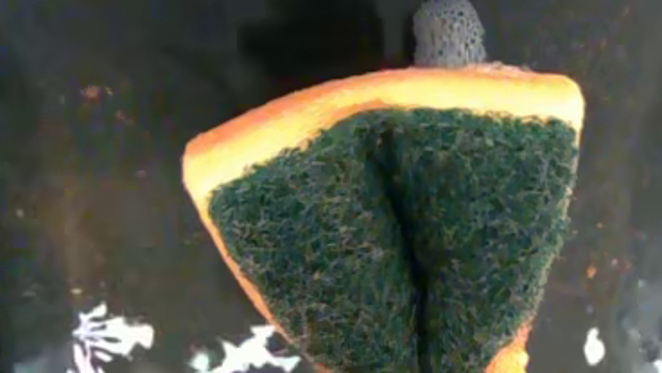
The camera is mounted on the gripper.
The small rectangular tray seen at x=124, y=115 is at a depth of 13.5 centimeters.
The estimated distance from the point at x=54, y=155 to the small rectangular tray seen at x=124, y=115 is 1.7 centimeters.
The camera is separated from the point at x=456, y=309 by 8.3 centimeters.
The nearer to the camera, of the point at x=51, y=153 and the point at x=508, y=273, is the point at x=508, y=273.
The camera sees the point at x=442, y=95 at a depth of 8.0 centimeters.
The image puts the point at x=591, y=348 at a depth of 15.1 centimeters.
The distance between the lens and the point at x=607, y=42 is 13.4 centimeters.
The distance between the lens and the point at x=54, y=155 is 13.7 centimeters.
